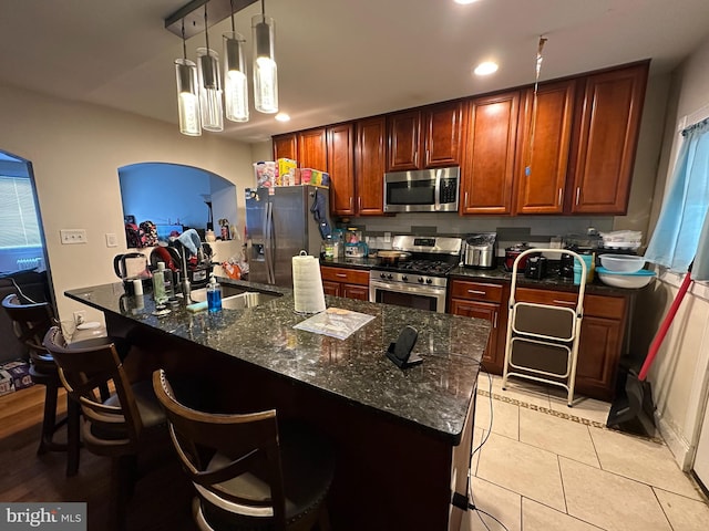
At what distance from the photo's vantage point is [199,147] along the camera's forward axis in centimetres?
365

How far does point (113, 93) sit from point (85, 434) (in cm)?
274

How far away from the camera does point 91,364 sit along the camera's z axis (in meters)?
0.98

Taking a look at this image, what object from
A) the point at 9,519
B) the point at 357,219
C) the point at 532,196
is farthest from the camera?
the point at 357,219

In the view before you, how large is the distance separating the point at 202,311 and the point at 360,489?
114 centimetres

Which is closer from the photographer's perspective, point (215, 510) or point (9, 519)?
point (215, 510)

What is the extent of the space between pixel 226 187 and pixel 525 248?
12.5 ft

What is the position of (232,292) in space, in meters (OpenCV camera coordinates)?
(-0.92, 0.20, 2.22)

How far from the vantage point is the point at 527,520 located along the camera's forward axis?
4.56 feet

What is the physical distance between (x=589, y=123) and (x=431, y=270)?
1633 mm

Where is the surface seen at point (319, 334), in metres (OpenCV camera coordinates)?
(-0.15, 0.30, 1.26)

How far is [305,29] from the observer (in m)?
1.68

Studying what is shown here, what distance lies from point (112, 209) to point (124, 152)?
60cm

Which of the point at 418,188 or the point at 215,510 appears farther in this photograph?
the point at 418,188

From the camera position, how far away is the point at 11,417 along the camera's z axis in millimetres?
2111

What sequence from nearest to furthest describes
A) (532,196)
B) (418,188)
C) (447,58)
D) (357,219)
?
(447,58) < (532,196) < (418,188) < (357,219)

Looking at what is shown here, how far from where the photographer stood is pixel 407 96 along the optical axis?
2.64 metres

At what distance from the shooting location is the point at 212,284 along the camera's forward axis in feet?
5.29

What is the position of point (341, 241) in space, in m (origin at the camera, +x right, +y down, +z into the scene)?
(-0.16, -0.30, 3.73)

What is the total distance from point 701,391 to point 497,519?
4.21 ft

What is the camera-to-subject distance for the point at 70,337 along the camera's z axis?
9.02 ft

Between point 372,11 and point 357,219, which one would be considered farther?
point 357,219

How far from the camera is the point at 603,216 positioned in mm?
2463
